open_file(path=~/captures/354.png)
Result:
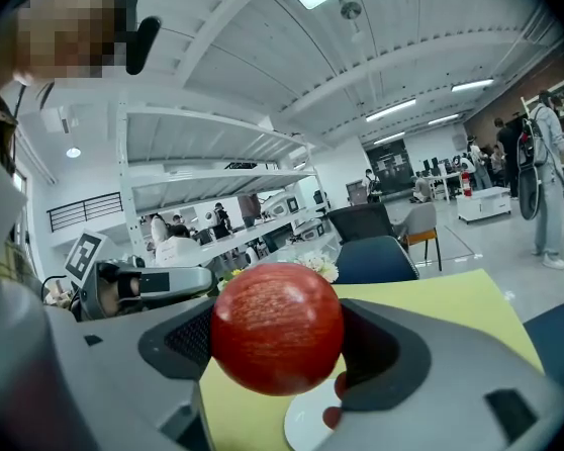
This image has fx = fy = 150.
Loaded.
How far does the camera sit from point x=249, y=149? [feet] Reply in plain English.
Close to 5.2 ft.
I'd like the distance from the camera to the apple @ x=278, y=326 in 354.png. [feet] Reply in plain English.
0.2 ft.
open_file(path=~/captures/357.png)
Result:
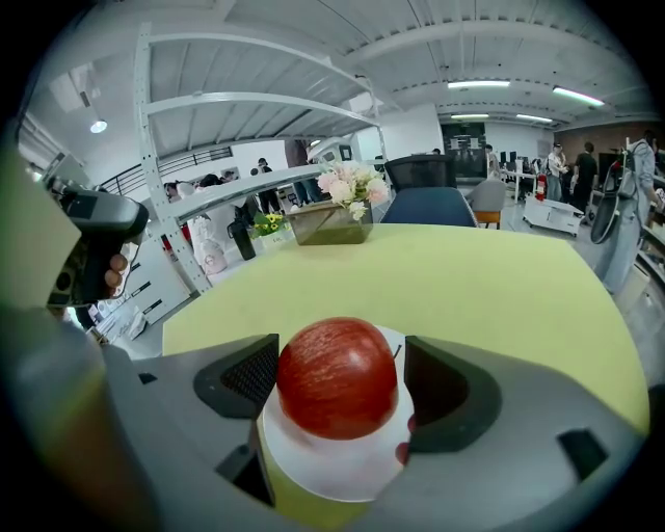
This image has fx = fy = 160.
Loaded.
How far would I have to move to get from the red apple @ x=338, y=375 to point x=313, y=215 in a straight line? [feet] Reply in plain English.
Best guess: 1.2 ft.
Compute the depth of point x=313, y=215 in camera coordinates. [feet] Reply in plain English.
Point x=313, y=215 sits about 1.3 ft away.
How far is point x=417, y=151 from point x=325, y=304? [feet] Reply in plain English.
They're about 19.3 ft apart.
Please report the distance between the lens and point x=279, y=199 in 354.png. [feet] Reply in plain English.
Close to 5.0 ft.
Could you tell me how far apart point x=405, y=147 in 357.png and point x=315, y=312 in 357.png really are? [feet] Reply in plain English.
Around 19.5 ft, point to point.
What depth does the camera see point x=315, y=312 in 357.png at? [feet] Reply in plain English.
About 0.7 ft from the camera.
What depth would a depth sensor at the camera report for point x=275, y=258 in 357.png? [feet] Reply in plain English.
1.4 ft or so.
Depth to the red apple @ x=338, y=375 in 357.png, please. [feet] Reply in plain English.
I'd say 0.2 ft.
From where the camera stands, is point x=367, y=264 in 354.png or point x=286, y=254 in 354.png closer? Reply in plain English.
Looks like point x=367, y=264 in 354.png.
